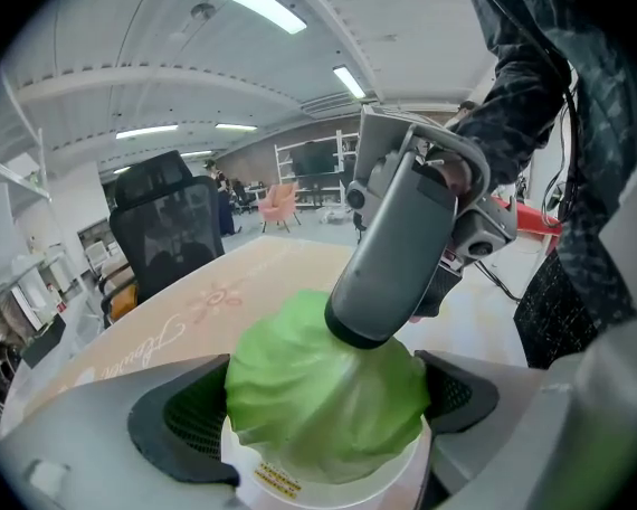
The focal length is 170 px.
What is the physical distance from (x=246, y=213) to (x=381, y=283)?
17.624ft

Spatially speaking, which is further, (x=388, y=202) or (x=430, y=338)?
(x=430, y=338)

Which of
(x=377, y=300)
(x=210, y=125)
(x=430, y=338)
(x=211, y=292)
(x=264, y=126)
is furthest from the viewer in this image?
(x=264, y=126)

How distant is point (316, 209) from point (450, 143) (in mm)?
4386

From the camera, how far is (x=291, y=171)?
14.021ft

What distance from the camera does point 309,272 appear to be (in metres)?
0.304

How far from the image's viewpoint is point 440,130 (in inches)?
3.83

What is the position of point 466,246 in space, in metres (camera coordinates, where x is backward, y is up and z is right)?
(-0.107, 0.008, 0.116)

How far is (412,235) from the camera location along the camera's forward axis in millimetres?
68

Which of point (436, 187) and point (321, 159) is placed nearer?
point (436, 187)

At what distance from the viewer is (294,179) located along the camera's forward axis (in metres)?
4.362

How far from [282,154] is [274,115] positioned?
104.7 cm

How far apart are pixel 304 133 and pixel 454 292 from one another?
489.2 cm

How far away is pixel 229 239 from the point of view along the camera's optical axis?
3.043 meters

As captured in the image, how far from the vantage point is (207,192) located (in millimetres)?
638

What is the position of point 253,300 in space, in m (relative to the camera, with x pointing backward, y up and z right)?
(-0.242, -0.068, -0.100)

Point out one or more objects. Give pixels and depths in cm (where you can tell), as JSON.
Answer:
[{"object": "cabbage", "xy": [322, 386]}, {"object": "black office chair", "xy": [165, 229], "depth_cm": 56.6}]

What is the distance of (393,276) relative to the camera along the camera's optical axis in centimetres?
6.6
